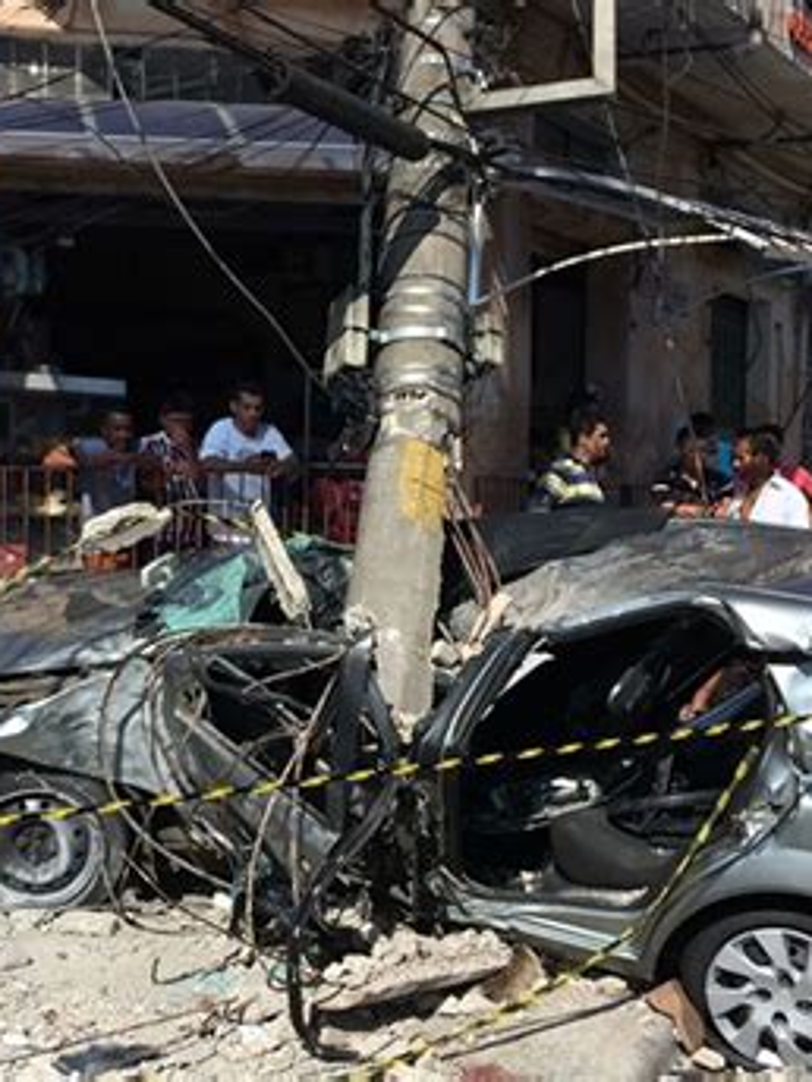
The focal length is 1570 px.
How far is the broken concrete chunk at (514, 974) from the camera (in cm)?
490.2
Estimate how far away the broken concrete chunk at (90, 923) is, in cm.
562.1
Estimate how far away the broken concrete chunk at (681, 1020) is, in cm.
466.4
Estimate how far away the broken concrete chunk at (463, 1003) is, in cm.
485.2
